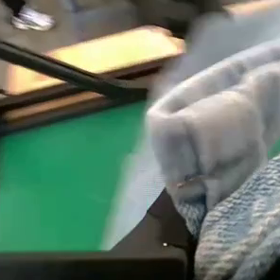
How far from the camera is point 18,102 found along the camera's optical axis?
0.550m

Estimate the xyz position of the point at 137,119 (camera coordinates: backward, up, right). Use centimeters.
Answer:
(-50.3, 3.3, -0.3)

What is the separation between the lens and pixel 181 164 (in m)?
0.082

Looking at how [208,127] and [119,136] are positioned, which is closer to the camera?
[208,127]

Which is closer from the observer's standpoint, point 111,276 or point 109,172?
point 111,276

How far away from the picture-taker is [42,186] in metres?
0.461

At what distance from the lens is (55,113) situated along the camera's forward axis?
53.2 cm

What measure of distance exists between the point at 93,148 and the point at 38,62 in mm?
147

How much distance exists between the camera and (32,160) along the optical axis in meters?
0.494

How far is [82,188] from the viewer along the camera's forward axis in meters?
0.445

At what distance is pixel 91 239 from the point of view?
39.7cm

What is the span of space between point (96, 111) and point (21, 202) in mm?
187

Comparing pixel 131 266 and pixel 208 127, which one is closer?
pixel 131 266

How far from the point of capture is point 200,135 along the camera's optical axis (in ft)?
0.265

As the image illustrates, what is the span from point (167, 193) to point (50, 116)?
47.7 centimetres

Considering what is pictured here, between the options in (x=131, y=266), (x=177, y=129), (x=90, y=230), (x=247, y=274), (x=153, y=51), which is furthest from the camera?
(x=153, y=51)

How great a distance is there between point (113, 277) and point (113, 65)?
0.556 metres

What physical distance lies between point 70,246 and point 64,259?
1.283 ft

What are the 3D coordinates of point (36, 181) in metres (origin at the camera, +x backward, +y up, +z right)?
(-0.469, -0.062, -0.154)

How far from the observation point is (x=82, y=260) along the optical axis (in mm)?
35

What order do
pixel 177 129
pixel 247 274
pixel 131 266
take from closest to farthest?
pixel 131 266 → pixel 247 274 → pixel 177 129

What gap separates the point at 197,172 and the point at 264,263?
3.5cm

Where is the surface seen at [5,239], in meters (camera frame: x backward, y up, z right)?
(-0.422, -0.134, -0.180)
